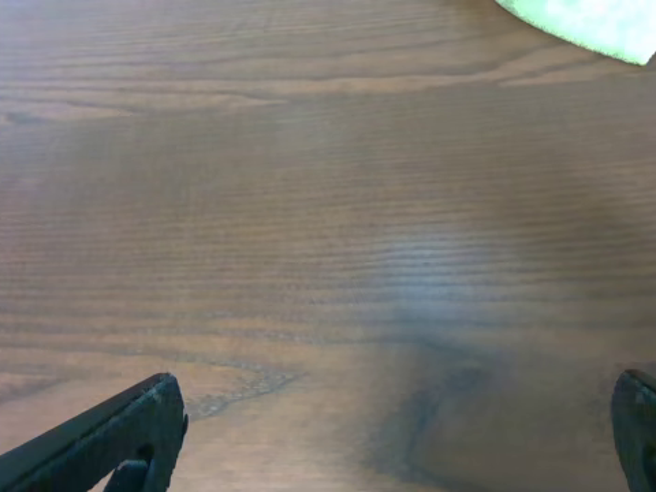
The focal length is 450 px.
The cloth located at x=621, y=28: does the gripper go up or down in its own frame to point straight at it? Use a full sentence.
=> To aim directly at the cloth located at x=621, y=28, the end effector must shift, in its own frame, up.
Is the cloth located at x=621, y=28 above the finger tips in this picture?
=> Yes.
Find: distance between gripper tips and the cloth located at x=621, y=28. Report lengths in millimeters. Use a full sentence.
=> The cloth located at x=621, y=28 sits 280 mm from the gripper's fingertips.
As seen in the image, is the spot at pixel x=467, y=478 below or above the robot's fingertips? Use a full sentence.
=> In the image, the spot at pixel x=467, y=478 is below the robot's fingertips.
